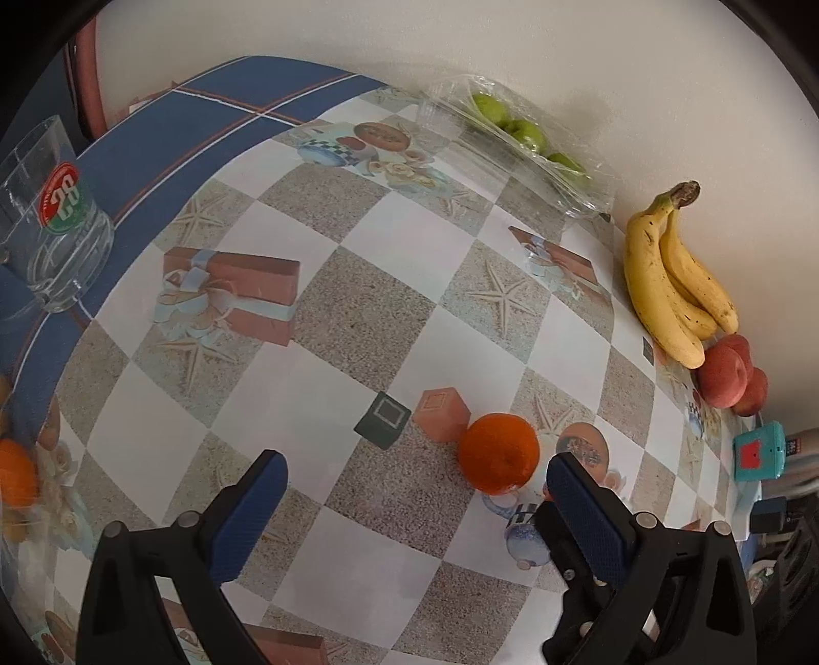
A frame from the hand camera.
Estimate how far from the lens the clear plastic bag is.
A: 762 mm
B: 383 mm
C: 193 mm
C
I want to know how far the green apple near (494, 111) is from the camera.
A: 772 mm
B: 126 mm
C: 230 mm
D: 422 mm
C
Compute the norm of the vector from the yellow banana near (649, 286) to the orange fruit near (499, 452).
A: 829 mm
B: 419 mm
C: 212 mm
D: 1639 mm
C
